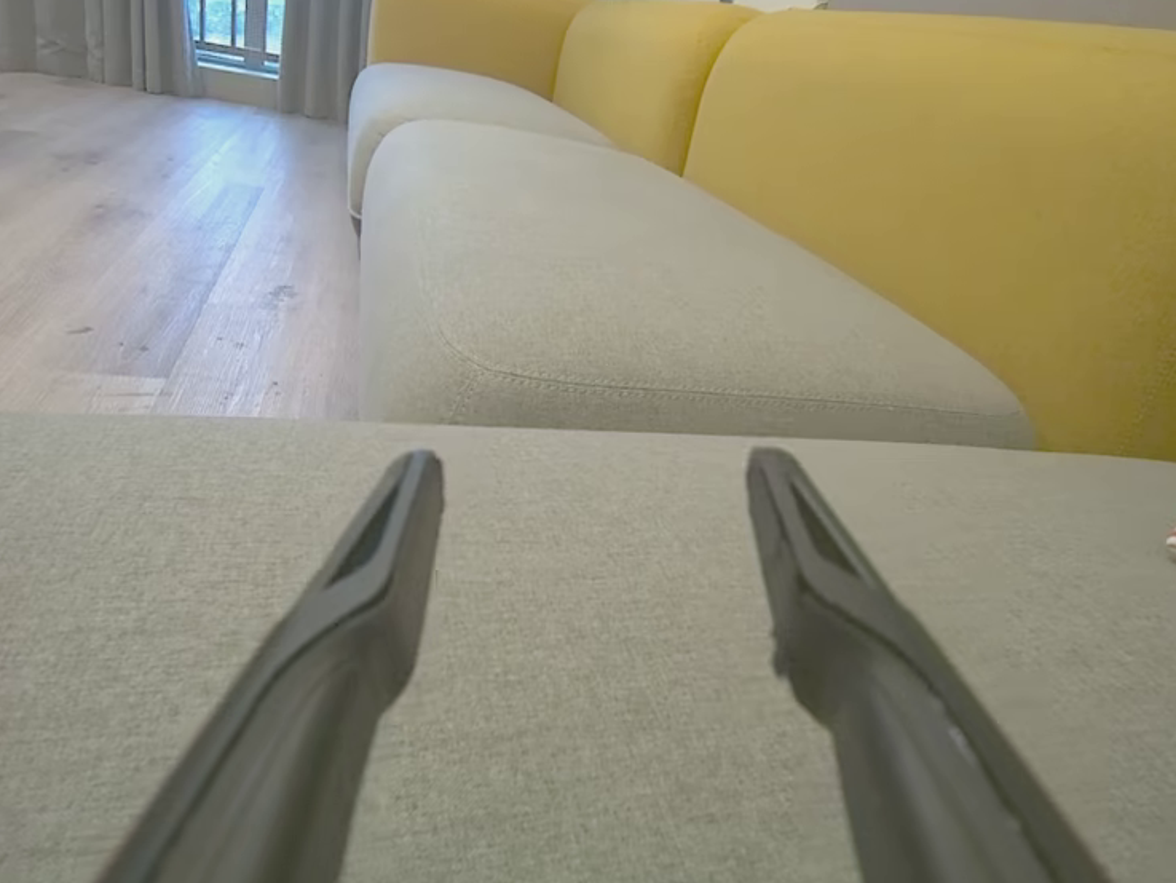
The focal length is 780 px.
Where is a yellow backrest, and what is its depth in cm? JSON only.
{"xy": [1152, 208], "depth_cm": 66.0}
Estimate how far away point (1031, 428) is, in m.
0.722
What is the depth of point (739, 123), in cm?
139.5
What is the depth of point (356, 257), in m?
1.745
